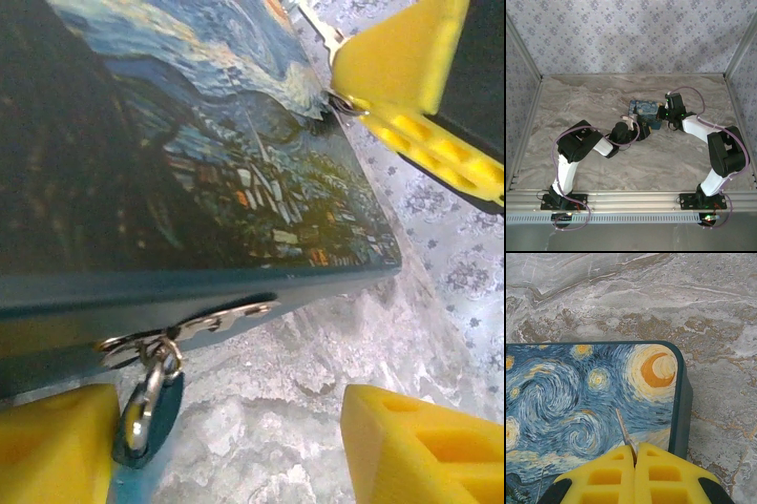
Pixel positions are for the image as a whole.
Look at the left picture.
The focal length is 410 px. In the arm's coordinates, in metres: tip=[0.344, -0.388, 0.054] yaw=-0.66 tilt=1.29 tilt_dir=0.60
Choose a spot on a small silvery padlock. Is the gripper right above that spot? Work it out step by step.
Small silvery padlock: pixel (143, 407)
Where the gripper would land: (123, 442)
Offset right in the picture ≈ -0.021 m, ignoring height (the point only appears right of the landing spot because of the viewpoint)
Offset up in the picture ≈ -0.005 m, ignoring height (the point only appears above the landing spot because of the viewpoint)
Picture right, in the arm's axes = (cos(yaw), sin(yaw)) = (cos(-0.66), sin(-0.66)) = (0.790, -0.613)
Picture up, in the arm's axes = (-sin(yaw), cos(yaw)) = (0.613, 0.790)
Move = offset right × picture right + offset up × picture up = -0.021 × (0.790, -0.613) + (-0.005) × (0.613, 0.790) = (-0.020, 0.009) m
Target = tip + move = (0.344, -0.388) + (-0.020, 0.009) = (0.324, -0.379) m
Distance to move = √((-0.020)² + 0.009²) = 0.022 m
Lined up (within 0.02 m)? 0.022 ≥ 0.02, so no
